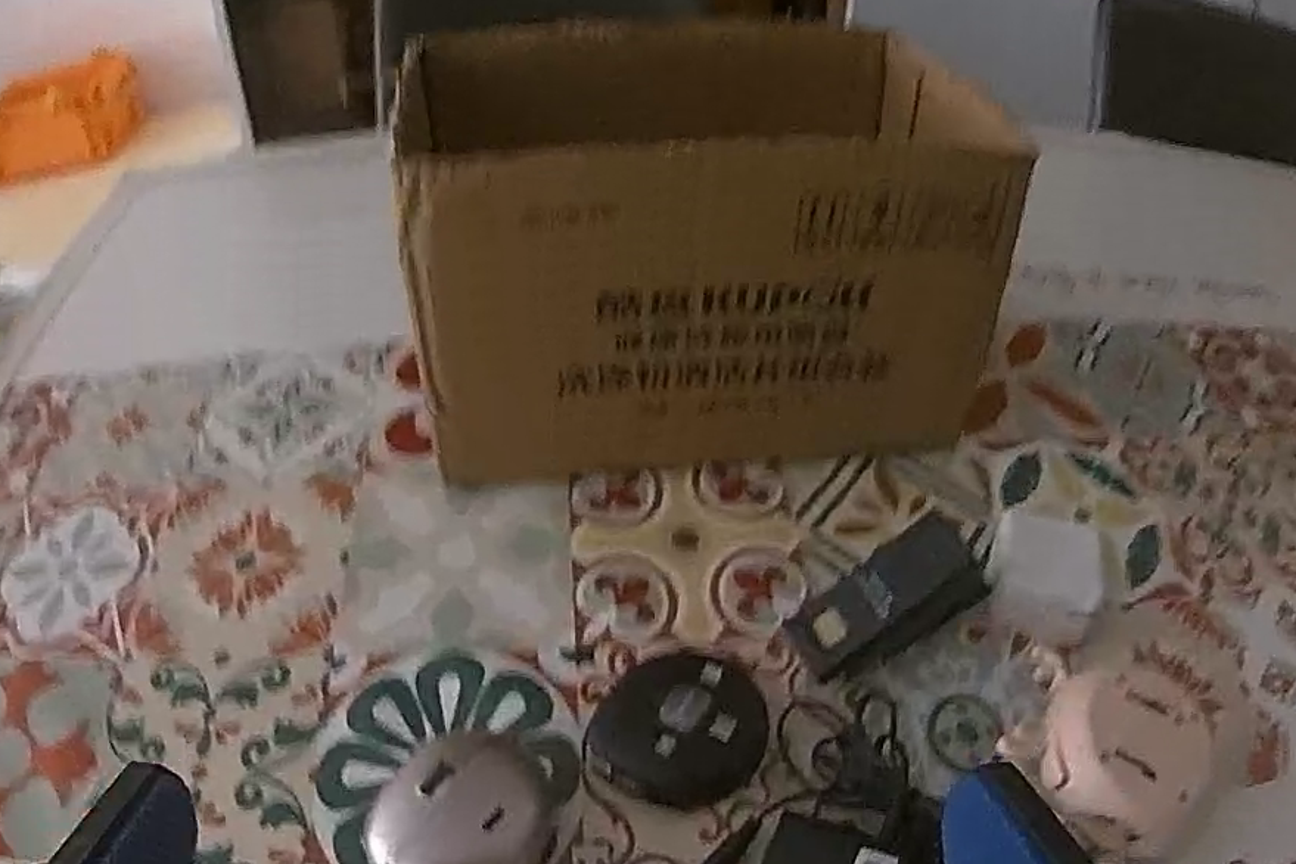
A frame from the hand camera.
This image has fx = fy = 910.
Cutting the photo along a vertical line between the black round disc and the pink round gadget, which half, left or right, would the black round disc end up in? Left.
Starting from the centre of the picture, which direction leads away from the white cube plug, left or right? Left.
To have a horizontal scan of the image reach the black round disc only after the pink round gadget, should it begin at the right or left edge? Right.
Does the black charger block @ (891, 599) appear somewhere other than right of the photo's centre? No.
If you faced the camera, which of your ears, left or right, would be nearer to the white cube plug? Left.
